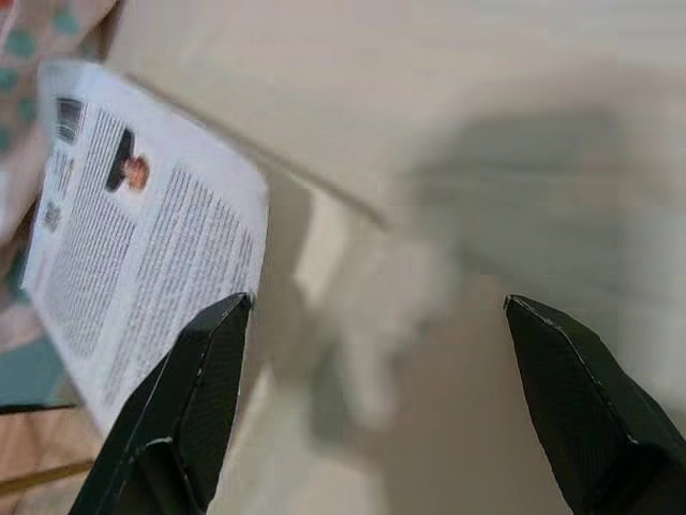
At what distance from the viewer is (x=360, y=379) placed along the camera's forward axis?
11.5cm

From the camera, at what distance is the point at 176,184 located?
15.7 centimetres

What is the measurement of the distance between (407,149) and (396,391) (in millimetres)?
65

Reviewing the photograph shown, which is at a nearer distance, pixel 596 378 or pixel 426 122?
pixel 596 378

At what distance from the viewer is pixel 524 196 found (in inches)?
4.19

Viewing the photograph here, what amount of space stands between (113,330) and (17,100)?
167mm

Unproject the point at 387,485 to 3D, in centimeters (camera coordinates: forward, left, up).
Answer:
(10.7, -1.1, -5.7)

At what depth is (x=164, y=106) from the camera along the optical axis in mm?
173

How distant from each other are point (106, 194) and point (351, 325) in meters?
0.137

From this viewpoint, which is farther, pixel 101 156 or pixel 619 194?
pixel 101 156

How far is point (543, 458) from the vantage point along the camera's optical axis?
94mm

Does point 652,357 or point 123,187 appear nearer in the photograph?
point 652,357

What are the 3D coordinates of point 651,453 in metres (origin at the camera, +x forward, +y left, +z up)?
(0.063, -0.045, -0.029)

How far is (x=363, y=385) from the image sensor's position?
115 mm

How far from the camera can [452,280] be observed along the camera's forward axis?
0.363ft

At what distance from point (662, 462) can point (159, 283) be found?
142mm

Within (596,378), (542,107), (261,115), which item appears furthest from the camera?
(261,115)

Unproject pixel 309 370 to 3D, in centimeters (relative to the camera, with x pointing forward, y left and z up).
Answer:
(12.2, 1.0, -3.3)

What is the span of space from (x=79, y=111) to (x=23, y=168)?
0.221 ft

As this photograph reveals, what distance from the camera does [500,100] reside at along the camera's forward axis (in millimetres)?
111

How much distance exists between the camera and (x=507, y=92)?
11.1cm

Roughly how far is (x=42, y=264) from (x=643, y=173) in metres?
0.263

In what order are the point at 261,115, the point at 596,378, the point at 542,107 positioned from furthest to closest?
the point at 261,115 → the point at 542,107 → the point at 596,378
